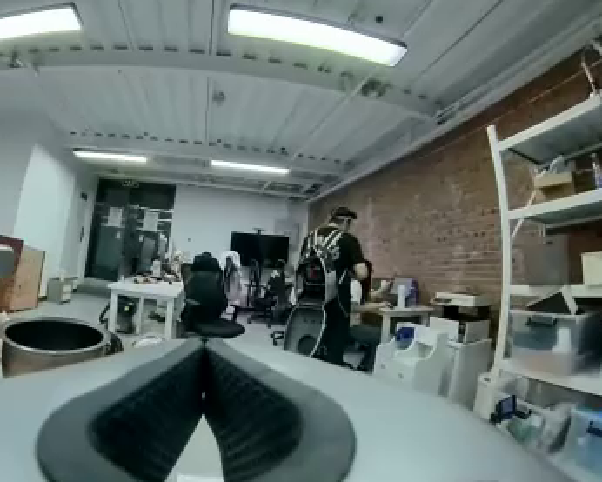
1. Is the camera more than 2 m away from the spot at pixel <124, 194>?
yes
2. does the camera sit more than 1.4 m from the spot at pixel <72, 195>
yes
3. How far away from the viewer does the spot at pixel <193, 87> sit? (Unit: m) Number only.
2.30
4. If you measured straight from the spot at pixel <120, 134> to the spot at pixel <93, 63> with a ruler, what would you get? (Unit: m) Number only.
1.91
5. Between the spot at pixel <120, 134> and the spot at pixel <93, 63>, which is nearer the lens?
spot at pixel <93, 63>
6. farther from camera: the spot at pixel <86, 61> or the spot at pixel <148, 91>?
spot at pixel <148, 91>
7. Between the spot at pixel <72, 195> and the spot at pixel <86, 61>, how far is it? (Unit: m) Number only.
3.07
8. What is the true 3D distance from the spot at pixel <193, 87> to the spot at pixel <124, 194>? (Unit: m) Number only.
3.04
